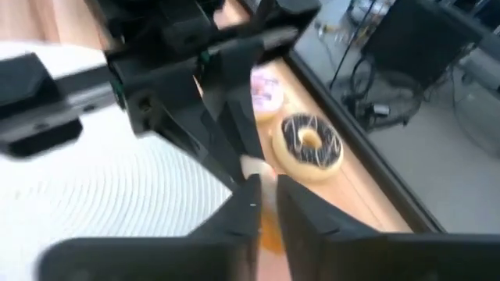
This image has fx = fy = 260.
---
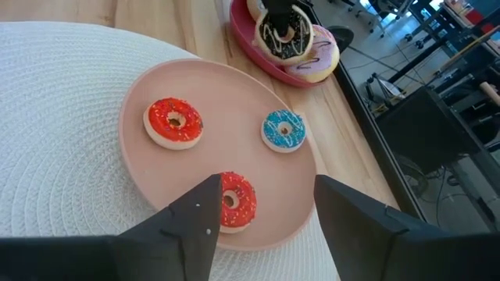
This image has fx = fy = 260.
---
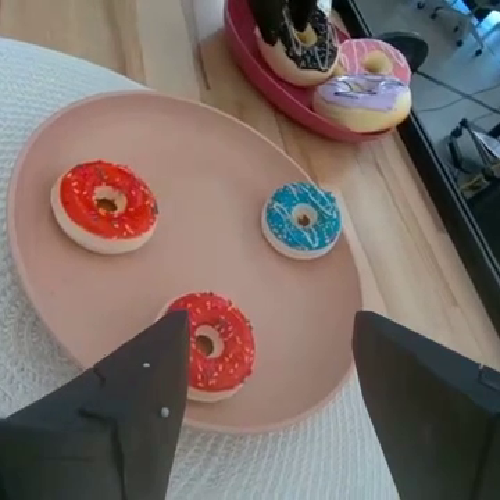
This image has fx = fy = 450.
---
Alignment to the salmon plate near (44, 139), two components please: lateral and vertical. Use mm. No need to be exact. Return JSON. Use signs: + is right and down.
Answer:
{"right_mm": -99, "down_mm": -33}
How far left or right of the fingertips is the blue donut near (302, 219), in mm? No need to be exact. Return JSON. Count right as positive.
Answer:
{"right_mm": 28}
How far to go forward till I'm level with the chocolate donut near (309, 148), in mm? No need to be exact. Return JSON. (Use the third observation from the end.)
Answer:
{"estimate_mm": 153}
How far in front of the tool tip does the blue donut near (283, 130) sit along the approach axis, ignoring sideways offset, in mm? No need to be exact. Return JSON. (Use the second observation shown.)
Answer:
{"estimate_mm": 164}
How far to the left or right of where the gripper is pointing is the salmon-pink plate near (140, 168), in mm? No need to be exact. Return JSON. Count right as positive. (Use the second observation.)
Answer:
{"right_mm": -90}
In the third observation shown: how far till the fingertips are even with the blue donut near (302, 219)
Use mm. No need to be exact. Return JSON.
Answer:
{"estimate_mm": 165}
